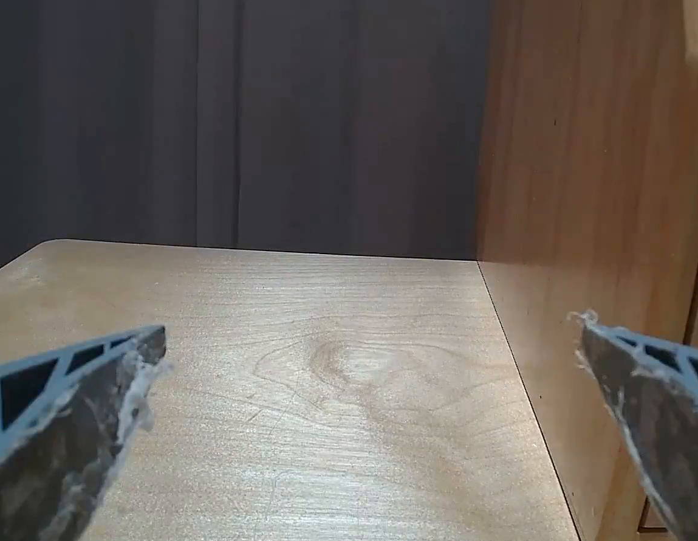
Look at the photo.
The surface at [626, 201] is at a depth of 19.5 cm.
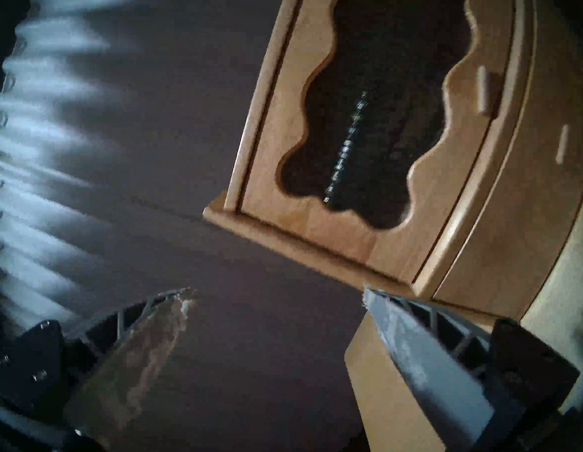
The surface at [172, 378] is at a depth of 131.2 cm.
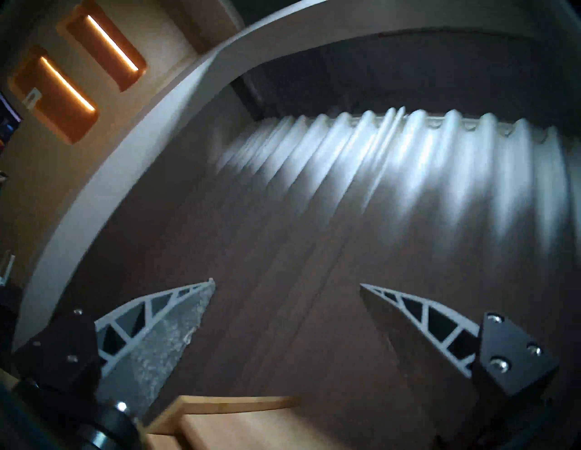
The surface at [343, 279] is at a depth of 103.6 cm.
